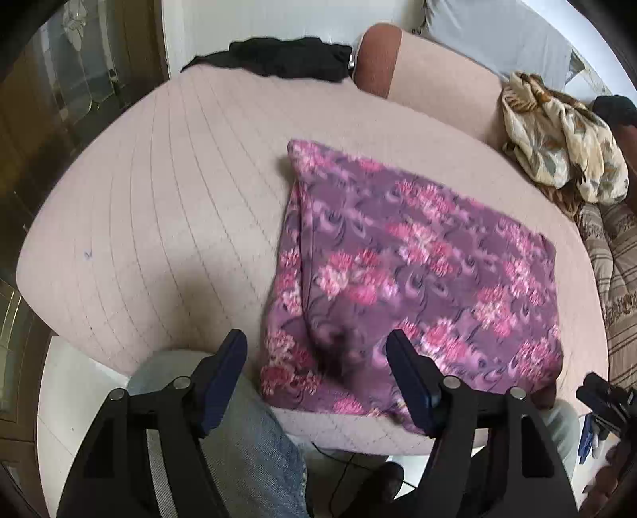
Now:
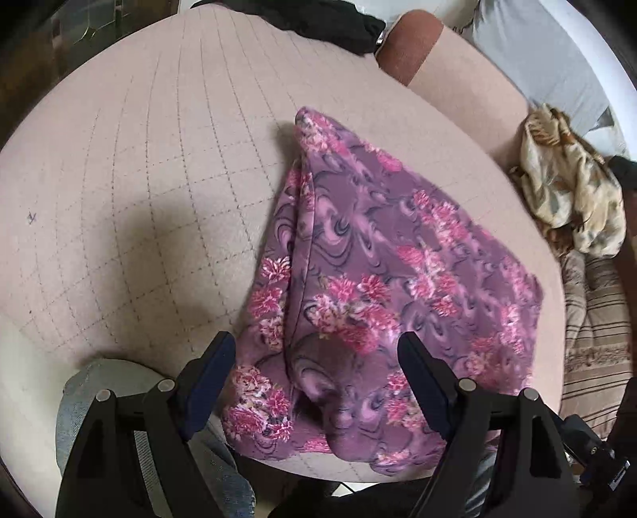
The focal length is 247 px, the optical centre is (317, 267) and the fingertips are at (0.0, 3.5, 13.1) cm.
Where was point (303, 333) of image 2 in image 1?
[314, 296]
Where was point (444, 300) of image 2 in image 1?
[439, 262]
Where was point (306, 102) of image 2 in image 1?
[295, 134]
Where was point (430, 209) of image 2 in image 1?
[414, 194]
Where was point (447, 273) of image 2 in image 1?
[439, 241]
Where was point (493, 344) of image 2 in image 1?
[501, 294]
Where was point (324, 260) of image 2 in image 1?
[323, 243]
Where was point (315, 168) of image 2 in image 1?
[308, 182]
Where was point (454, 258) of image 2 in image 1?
[445, 228]
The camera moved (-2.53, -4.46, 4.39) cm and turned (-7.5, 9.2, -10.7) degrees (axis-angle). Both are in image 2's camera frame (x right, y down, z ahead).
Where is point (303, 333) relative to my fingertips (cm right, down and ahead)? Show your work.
In image 1: (314, 296)
Lens distortion: small
With the camera's turn undone = (314, 296) rotated by (7.5, -9.2, 10.7) degrees = (272, 259)
Shift in y = 259 - 333 = -74 px
Pixels from centre = 259 - 267 = -8 px
Depth = (focal length · move down - pixels from centre · move ahead) / shift = (247 · (-4.46) - (-8) · 4.39) / (-74) = (-1101.62 - (-35.12)) / (-74) = -1066.5 / (-74) = 14.4 cm
Right of the camera = (x - centre x) · depth / focal length = (303 - 317) · 14.4 / 247 = -0.8 cm
Down from the camera = (y - centre y) · depth / focal length = (333 - 267) · 14.4 / 247 = 3.8 cm
From the fingertips = (right, down, depth) - fingertips = (-0.8, 3.8, 14.4) - (0.0, 3.5, 13.1) = (-0.8, 0.3, 1.3) cm
Between the fingers? maybe
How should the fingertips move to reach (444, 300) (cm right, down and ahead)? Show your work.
In image 1: (439, 262)
Lens distortion: large, but it mostly cancels out here
With the camera's turn undone = (439, 262) rotated by (7.5, -9.2, 10.7) degrees = (395, 249)
Shift in y = 249 - 300 = -51 px
Pixels from centre = 249 - 267 = -18 px
Depth = (focal length · move down - pixels from centre · move ahead) / shift = (247 · (-4.46) - (-18) · 4.39) / (-51) = (-1101.62 - (-79.02)) / (-51) = -1022.6 / (-51) = 20.1 cm
Right of the camera ≈ 11.5 cm
Down from the camera ≈ 3.0 cm
From the fingertips = (right, down, depth) - fingertips = (11.5, 3.0, 20.1) - (0.0, 3.5, 13.1) = (11.5, -0.5, 7.0) cm
Between the fingers? no
